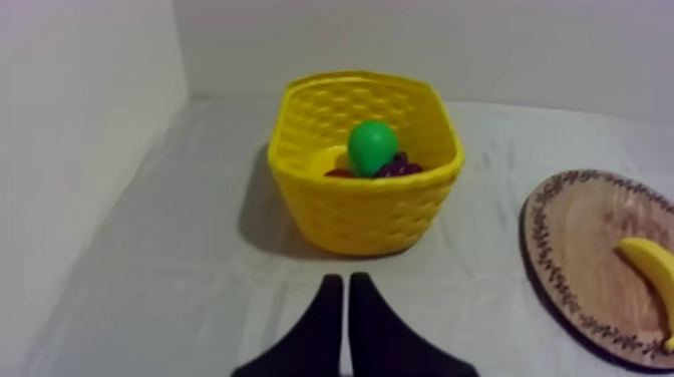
The camera is separated from the surface at column 442, row 152 by 40 cm.
A string stretched from the surface at column 392, row 19 to the surface at column 605, row 255 would measure 48 cm.
Checking the surface at column 392, row 19 against the surface at column 148, row 350, the farther from the camera turns out to be the surface at column 392, row 19.
The distance between the lens and the surface at column 325, row 76 is 49 cm.
The direct distance between the surface at column 442, row 152 and the surface at column 325, row 76 works out to 19 cm.
The surface at column 605, row 255 sits 37 cm from the camera.
Measured from the camera, the farther of the surface at column 563, row 65 and the surface at column 481, row 289 is the surface at column 563, row 65.
The actual distance between the surface at column 148, row 350 and the surface at column 563, row 65 is close to 75 cm.
